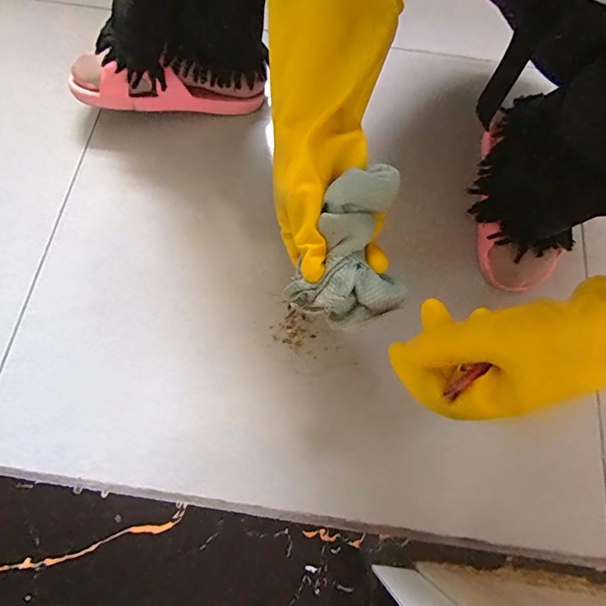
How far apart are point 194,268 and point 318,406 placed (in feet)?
0.656

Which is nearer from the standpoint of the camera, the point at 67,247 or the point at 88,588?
the point at 88,588

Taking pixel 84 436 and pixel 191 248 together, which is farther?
pixel 191 248

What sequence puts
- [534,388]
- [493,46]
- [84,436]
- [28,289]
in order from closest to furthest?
[534,388] → [84,436] → [28,289] → [493,46]

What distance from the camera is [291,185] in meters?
0.322

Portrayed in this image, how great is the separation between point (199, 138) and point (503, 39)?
0.478m

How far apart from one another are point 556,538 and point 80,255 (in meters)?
0.549

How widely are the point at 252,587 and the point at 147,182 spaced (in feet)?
1.404

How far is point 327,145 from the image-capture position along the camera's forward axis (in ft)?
1.073

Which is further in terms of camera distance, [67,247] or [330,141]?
[67,247]

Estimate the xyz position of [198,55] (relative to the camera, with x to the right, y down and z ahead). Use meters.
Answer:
(-0.114, -0.271, 0.469)

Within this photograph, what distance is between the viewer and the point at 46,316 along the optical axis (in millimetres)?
446

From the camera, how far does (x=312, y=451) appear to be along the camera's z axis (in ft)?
1.348

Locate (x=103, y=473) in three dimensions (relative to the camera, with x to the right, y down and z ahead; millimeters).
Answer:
(-183, 156, 394)

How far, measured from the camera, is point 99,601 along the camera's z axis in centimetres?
35.4

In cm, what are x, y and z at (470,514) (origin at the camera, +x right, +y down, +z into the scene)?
(15.4, 19.4, 39.5)

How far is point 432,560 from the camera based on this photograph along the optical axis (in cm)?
37.7

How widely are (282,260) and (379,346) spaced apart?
0.459 ft

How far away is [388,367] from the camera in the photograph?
436mm

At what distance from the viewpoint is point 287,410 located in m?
0.425

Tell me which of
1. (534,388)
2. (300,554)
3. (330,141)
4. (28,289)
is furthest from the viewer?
(28,289)

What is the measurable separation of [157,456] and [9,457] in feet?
0.446

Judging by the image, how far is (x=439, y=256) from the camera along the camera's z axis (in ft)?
1.559
